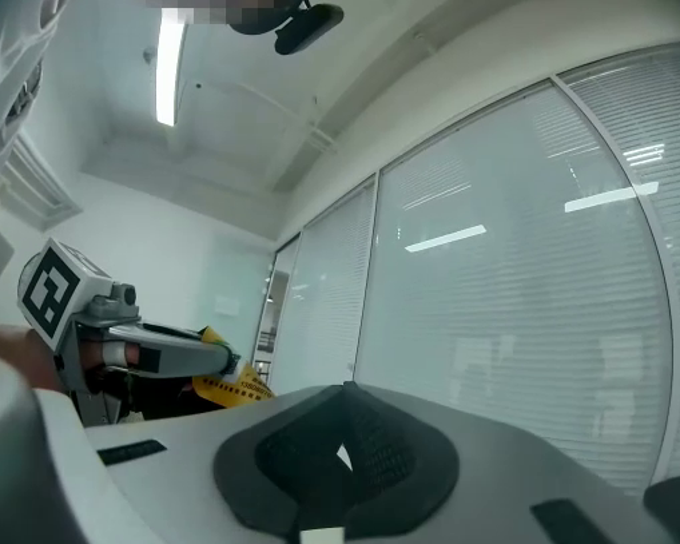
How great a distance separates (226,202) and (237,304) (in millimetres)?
1395

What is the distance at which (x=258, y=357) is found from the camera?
234.7 centimetres

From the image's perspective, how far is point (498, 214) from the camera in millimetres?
570

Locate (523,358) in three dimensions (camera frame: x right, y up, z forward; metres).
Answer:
(0.482, -0.224, 0.392)

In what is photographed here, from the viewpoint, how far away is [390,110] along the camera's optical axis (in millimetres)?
1421

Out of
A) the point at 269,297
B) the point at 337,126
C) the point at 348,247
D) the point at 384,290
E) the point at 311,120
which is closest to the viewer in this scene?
the point at 384,290

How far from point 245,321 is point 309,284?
1.37 metres

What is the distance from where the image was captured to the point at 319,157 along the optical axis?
2552 millimetres

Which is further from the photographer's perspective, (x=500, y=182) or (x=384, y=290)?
(x=384, y=290)

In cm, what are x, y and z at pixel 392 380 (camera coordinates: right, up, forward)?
(20.0, -41.6, 70.3)

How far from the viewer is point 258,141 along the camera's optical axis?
2.27 meters

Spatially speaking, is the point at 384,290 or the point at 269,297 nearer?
the point at 384,290

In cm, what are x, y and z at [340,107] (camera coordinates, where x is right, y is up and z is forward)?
(-0.8, 179.7, 187.8)

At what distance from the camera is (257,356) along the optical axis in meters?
2.34

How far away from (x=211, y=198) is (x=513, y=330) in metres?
3.17

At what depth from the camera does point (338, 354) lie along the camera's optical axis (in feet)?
3.29

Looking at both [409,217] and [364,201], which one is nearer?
[409,217]

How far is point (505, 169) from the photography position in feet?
1.90

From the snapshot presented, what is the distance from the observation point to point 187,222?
2177 millimetres

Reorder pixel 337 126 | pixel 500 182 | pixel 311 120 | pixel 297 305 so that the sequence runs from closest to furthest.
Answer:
pixel 500 182 → pixel 297 305 → pixel 311 120 → pixel 337 126

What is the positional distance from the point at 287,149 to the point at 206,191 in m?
1.25

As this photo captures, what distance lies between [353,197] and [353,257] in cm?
54.3

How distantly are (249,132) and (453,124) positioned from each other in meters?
2.38
